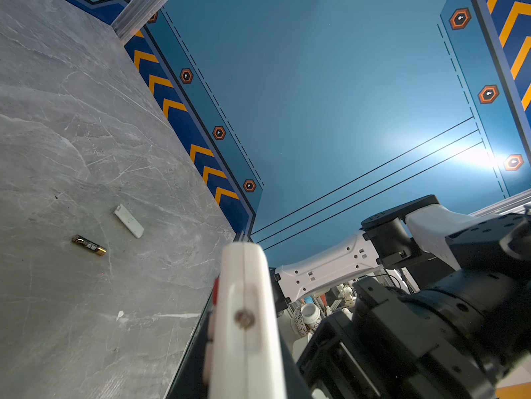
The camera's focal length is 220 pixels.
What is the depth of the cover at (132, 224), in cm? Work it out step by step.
Actual size ≈ 6.2 cm
Opposite edges: (116, 207), (142, 235)
Size in pixels = √((142 − 116)² + (235 − 207)²) = 38 px
Depth = focal length × actual size / size in pixels = 220 × 6.2 / 38 = 35.9 cm
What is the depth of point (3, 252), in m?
0.232
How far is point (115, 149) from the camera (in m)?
0.443
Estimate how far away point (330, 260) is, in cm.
43.9
